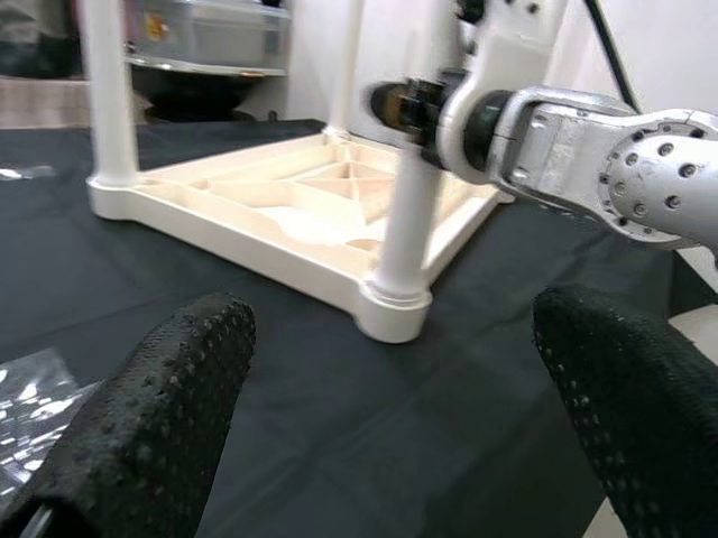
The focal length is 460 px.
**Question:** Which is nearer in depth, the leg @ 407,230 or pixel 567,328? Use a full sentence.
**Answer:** Of the leg @ 407,230 and pixel 567,328, the one in front from the camera's view is pixel 567,328.

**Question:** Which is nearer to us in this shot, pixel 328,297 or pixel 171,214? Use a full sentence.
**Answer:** Comparing pixel 328,297 and pixel 171,214, the smaller distance from the camera belongs to pixel 328,297.

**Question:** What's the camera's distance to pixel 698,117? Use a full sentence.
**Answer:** The distance from the camera to pixel 698,117 is 17.9 cm.

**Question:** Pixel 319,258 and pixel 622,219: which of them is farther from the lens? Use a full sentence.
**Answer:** Of pixel 319,258 and pixel 622,219, the more remote from the camera is pixel 319,258.

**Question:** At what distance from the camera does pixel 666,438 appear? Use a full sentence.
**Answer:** The camera sees pixel 666,438 at a depth of 6.4 cm.

